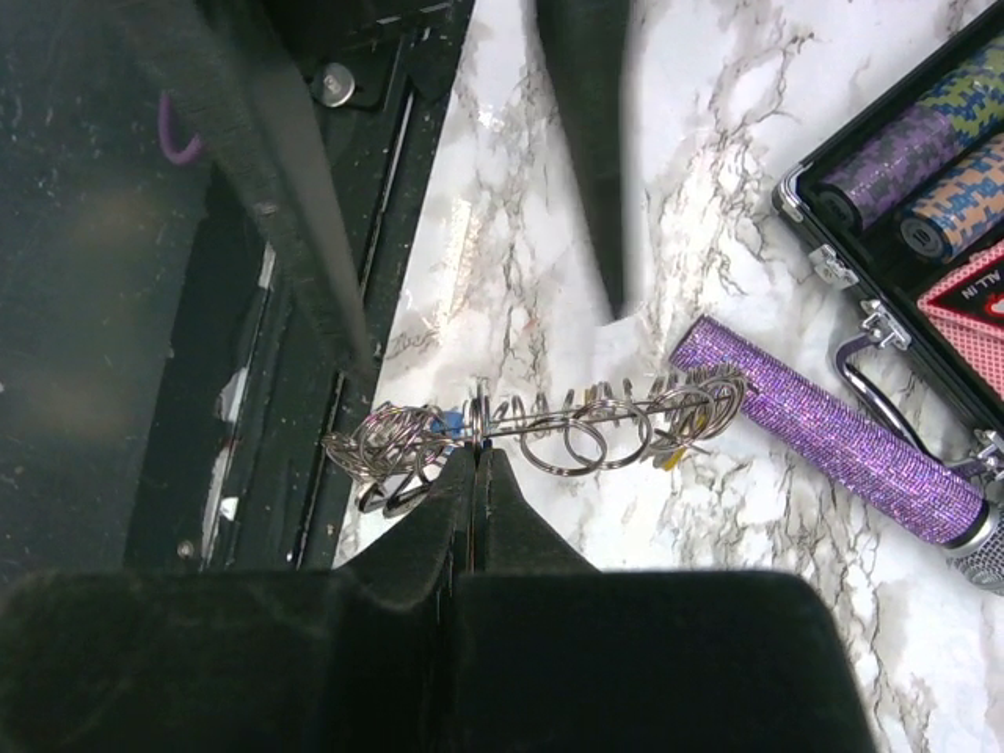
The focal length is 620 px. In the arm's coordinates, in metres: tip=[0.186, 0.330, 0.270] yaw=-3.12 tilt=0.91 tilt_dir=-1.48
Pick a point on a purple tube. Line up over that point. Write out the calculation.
Purple tube: pixel (832, 424)
Spot straight below the gripper: (535, 425)
Offset right in the picture ≈ 0.169 m
Offset up in the picture ≈ 0.000 m
Picture right, in the arm's axes = (cos(yaw), sin(yaw)) = (cos(-3.12), sin(-3.12)) = (-1.000, -0.022)
Picture up, in the arm's axes = (-sin(yaw), cos(yaw)) = (0.022, -1.000)
Move = offset right · picture right + offset up · picture up = 0.169 · (-1.000, -0.022) + 0.000 · (0.022, -1.000) = (-0.169, -0.004) m
Target = tip + move = (0.186, 0.330) + (-0.169, -0.004) = (0.017, 0.326) m
Distance to move = √((-0.169)² + (-0.004)²) = 0.169 m
Lined up to begin with (within 0.02 m)? 0.169 ≥ 0.02, so no
